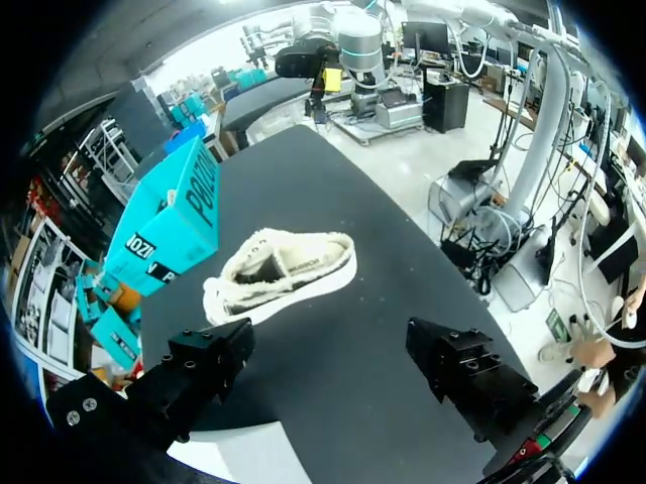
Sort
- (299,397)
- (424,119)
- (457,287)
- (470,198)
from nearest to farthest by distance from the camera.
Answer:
(299,397)
(457,287)
(470,198)
(424,119)

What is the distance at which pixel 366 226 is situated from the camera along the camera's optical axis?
374mm

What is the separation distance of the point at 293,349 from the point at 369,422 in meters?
0.154

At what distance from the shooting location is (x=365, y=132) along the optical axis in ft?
5.826

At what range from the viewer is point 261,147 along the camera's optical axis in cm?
64.9

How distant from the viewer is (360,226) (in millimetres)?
377

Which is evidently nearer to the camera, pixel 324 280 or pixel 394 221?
pixel 324 280

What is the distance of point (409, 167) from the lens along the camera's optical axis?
150.9cm

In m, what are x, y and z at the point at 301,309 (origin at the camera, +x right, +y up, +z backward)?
(-0.044, -0.093, -0.317)

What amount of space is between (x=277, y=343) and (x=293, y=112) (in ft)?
10.242

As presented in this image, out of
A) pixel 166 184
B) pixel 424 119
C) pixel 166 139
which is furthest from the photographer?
pixel 424 119

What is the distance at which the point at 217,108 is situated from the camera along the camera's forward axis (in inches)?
60.88

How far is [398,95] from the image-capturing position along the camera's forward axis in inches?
59.99

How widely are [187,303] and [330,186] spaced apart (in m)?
0.403

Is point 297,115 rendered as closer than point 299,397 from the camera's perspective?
No

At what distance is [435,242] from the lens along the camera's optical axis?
3.387 feet

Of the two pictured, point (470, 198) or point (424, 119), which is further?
point (424, 119)

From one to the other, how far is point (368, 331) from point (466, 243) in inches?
37.87

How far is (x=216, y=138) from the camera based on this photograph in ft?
3.600

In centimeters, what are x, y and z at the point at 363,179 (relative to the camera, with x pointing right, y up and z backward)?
(7.4, 14.9, -44.3)

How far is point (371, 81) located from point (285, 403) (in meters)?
2.625

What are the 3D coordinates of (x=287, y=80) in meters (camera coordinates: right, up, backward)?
(-0.380, 1.506, -1.441)

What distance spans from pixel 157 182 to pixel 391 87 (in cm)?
196.2
